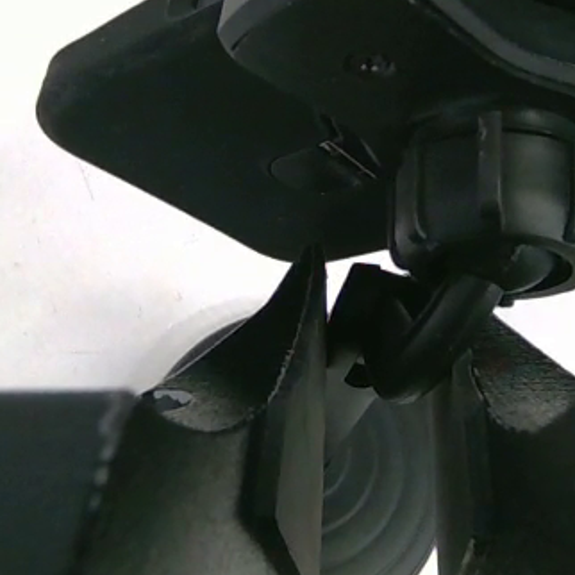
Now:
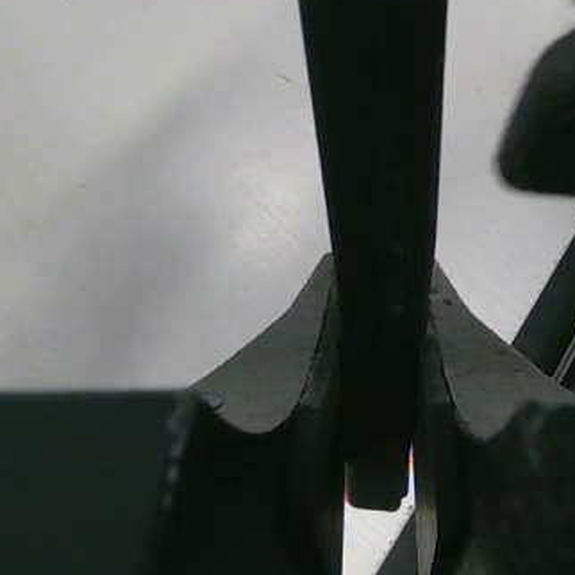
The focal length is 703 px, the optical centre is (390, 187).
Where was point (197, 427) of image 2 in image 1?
on the gripper
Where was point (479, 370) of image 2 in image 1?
on the gripper
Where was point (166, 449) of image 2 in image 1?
on the gripper
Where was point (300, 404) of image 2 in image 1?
on the gripper
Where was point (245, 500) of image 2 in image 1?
on the gripper
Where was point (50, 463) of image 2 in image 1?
on the gripper
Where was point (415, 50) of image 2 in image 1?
moved
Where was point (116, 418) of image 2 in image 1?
on the gripper
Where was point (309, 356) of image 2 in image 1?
on the gripper
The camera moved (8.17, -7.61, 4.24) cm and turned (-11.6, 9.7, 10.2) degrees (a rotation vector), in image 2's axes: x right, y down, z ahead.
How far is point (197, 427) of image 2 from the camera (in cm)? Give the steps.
Match in image 1: it moves with the camera, so can't triangulate
Depth by eye ≈ 3.9 cm
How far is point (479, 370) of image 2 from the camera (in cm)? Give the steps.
Match in image 1: it moves with the camera, so can't triangulate
Depth by eye ≈ 8.5 cm
